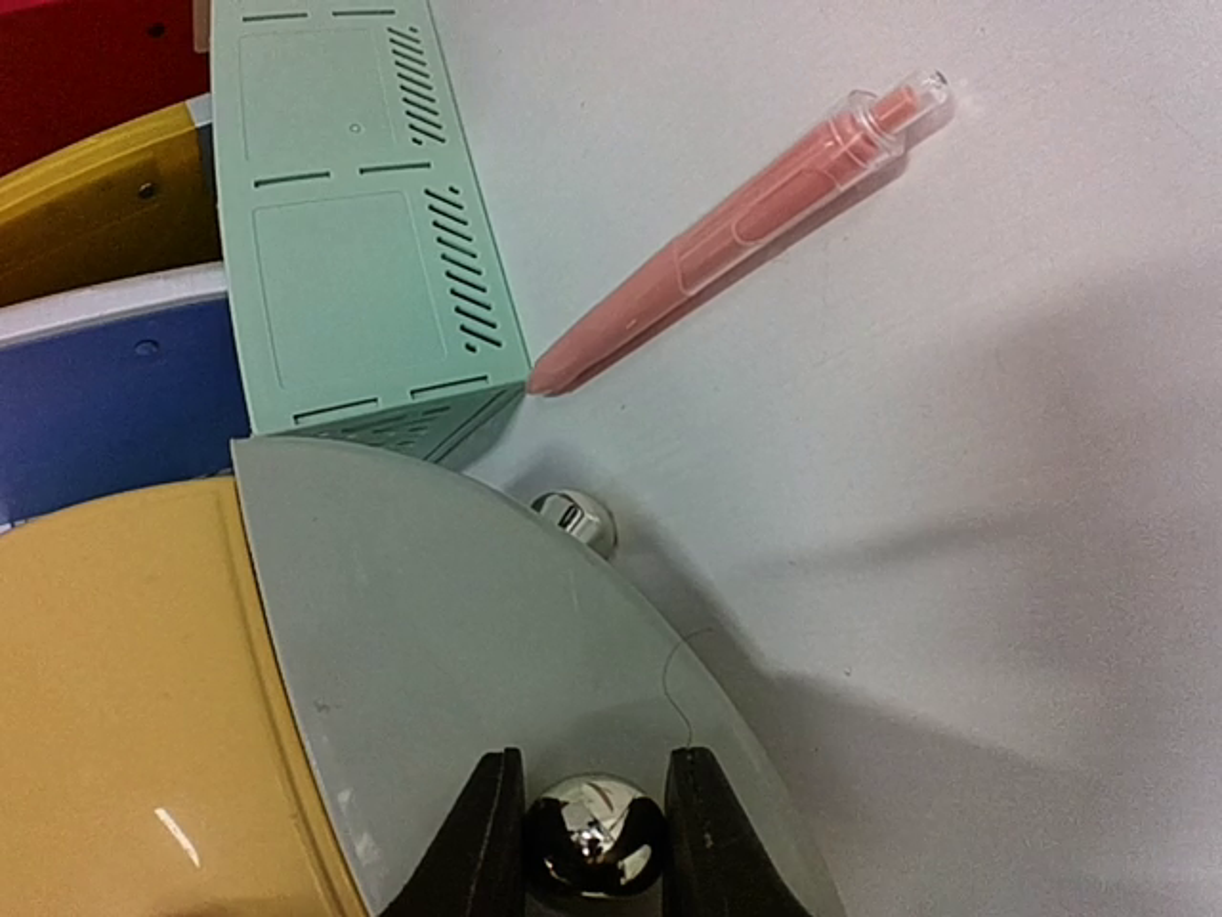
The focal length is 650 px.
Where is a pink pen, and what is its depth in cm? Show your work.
Pixel: (736, 239)
Edges: (713, 208), (753, 257)
Apparent size = sqrt((753 - 713)^2 + (257 - 208)^2) = 63 px
Real size: about 1.1 cm
Distance from the camera = focal length * real size / apparent size = 650 * 1.1 / 63 = 11.3 cm
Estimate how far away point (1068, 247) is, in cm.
6.4
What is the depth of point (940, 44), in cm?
7.0
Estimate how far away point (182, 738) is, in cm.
10.0
